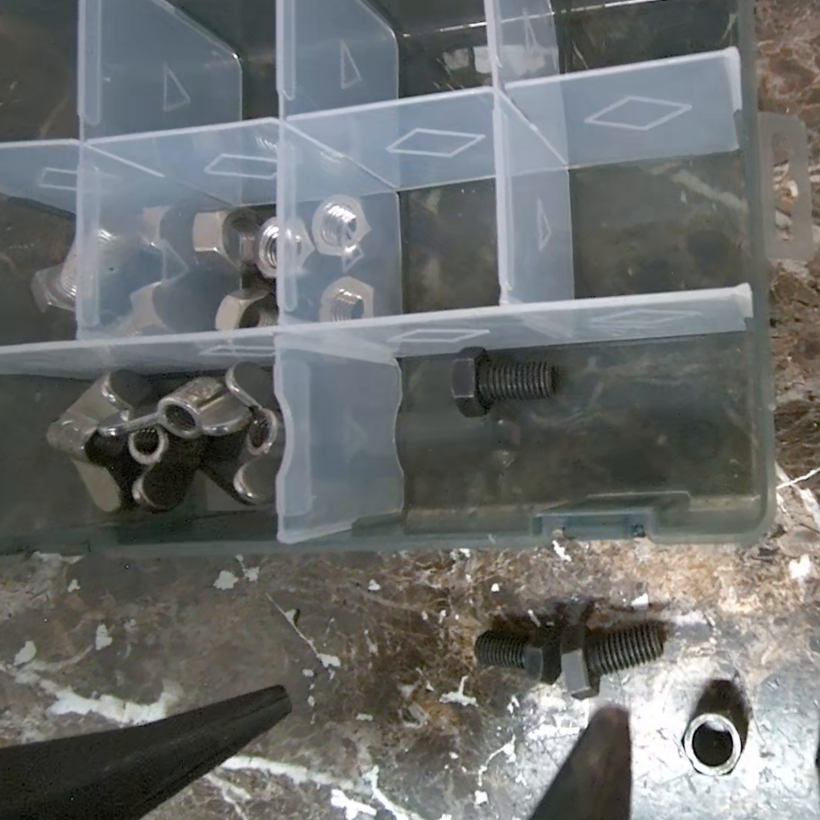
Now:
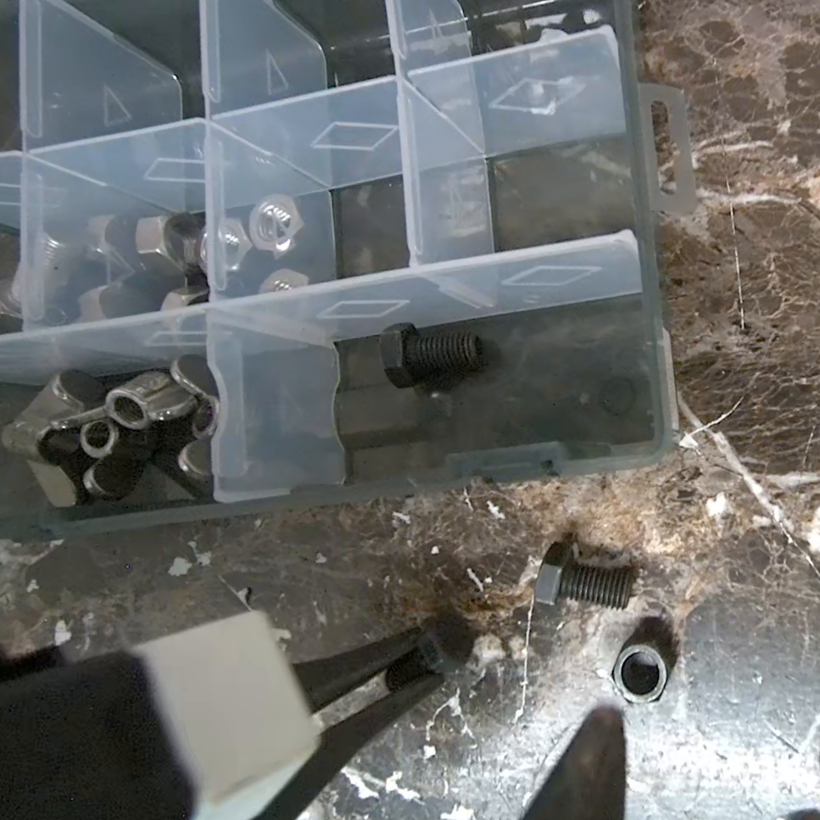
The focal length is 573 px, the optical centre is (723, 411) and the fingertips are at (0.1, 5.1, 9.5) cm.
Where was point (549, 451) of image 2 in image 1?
[639, 516]
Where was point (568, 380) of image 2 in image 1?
[646, 418]
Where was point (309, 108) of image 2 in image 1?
[392, 113]
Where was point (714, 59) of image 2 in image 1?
out of view
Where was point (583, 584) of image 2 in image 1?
[651, 639]
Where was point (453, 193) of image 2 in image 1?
[539, 217]
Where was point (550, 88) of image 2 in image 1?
[655, 107]
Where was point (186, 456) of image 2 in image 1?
[242, 479]
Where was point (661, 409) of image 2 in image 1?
[765, 482]
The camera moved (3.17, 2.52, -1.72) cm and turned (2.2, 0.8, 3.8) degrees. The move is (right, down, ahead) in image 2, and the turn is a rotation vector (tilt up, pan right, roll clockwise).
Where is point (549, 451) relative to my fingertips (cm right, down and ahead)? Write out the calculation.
Same point in image 1: (639, 516)
Lens distortion: small
With the camera's turn undone = (639, 516) rotated by (-2.2, -0.8, -3.8) degrees = (638, 545)
Disparity in y = 545 − 451 = 94 px
Pixels from centre = 545 − 411 = 134 px
Depth = (focal length × move down − pixels from centre × move ahead) / disparity = (573 × 2.52 − 134 × (-1.72)) / 94 = (1443.96 − (-230.48)) / 94 = 1674.44 / 94 = 17.8 cm
Right of the camera = (x − centre x) × depth / focal length = (549 − 723) × 17.8 / 573 = -5.4 cm
Down from the camera = (y − centre y) × depth / focal length = (451 − 411) × 17.8 / 573 = 1.2 cm
From the fingertips = (right, down, depth) − fingertips = (-5.4, 1.2, 17.8) − (0.1, 5.1, 9.5) = (-5.5, -3.9, 8.3) cm
Would the fingertips close on that exact spot? no
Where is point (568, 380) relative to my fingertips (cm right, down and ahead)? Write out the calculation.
Same point in image 1: (646, 418)
Lens distortion: small
With the camera's turn undone = (646, 418) rotated by (-2.2, -0.8, -3.8) degrees = (639, 445)
Disparity in x = 639 − 568 = 71 px
Pixels from centre = 639 − 723 = -84 px
Depth = (focal length × move right − pixels from centre × move ahead) / disparity = (573 × 3.17 − (-84) × (-1.72)) / 71 = (1816.41 − 144.48) / 71 = 1671.93 / 71 = 23.5 cm
Right of the camera = (x − centre x) × depth / focal length = (568 − 723) × 23.5 / 573 = -6.4 cm
Down from the camera = (y − centre y) × depth / focal length = (380 − 411) × 23.5 / 573 = -1.3 cm
From the fingertips = (right, down, depth) − fingertips = (-6.4, -1.3, 23.5) − (0.1, 5.1, 9.5) = (-6.5, -6.4, 14.0) cm
Would the fingertips close on that exact spot? no
